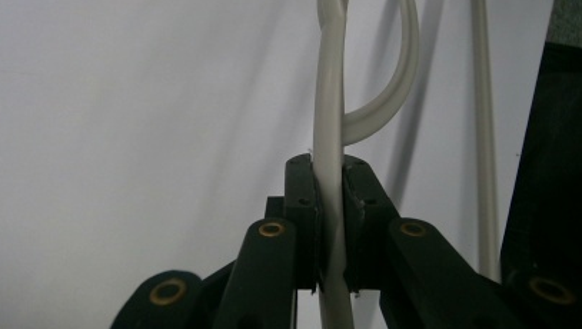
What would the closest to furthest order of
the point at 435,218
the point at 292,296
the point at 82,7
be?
1. the point at 292,296
2. the point at 435,218
3. the point at 82,7

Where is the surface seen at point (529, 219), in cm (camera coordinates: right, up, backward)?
(21.3, -4.9, -27.3)

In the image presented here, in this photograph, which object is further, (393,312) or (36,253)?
(36,253)

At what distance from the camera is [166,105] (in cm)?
23.0

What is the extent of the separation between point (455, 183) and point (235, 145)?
14.3cm

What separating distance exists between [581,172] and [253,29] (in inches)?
11.88

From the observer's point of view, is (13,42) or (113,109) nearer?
(113,109)

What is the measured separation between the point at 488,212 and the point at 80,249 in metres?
0.26

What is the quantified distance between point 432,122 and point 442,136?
0.036ft

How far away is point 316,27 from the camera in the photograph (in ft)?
0.74

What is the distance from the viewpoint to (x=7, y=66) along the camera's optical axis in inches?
10.27

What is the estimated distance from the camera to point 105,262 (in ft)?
0.69

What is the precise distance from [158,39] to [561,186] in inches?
14.26

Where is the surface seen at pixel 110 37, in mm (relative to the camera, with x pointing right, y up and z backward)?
(-147, 103, -252)

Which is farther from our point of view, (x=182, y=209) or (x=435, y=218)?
(x=182, y=209)

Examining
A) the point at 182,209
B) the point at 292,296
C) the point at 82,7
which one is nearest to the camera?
the point at 292,296

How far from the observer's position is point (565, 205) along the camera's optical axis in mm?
252

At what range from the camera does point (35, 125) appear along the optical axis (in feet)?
0.80

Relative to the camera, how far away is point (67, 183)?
0.23 meters

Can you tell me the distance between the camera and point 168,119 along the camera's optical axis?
0.23m

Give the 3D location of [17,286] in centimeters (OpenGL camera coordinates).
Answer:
(-18.8, -8.4, -21.5)

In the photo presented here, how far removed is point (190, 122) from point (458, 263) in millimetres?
200

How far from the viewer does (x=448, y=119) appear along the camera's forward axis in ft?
0.64
